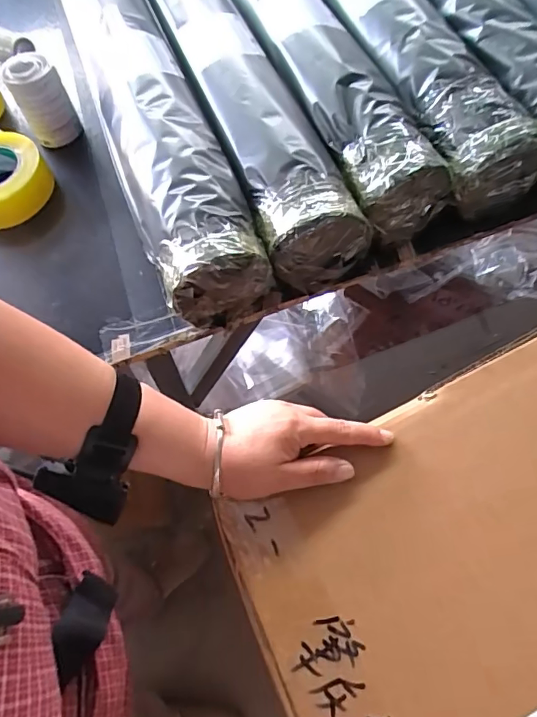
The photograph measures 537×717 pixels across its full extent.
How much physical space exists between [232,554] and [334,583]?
0.263 ft

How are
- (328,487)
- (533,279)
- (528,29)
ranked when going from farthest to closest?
(533,279) > (528,29) > (328,487)

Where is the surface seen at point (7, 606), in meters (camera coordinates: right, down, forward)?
(-0.118, 0.111, 0.232)

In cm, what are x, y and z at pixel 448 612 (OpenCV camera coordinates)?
(13.1, 18.3, 36.4)

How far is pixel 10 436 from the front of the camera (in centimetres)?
34.2

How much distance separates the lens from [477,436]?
0.404 m

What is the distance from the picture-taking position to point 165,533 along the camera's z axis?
1283 millimetres

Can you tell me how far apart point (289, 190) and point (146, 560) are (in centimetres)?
102.5

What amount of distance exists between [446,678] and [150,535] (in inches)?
40.93

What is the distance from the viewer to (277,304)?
0.547 m

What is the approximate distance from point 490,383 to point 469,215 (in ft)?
0.767

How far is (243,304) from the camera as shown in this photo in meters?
0.535

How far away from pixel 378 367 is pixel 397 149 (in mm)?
670

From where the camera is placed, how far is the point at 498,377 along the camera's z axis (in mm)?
430

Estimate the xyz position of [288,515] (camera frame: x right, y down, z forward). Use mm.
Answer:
(17, 125, 403)

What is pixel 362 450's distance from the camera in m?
0.412

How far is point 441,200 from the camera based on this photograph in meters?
0.525

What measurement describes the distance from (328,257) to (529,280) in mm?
785

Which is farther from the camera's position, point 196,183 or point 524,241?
point 524,241

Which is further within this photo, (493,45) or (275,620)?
(493,45)

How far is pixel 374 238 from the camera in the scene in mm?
539

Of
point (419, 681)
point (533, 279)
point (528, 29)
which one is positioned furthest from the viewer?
point (533, 279)

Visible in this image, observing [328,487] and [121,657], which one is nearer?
[328,487]
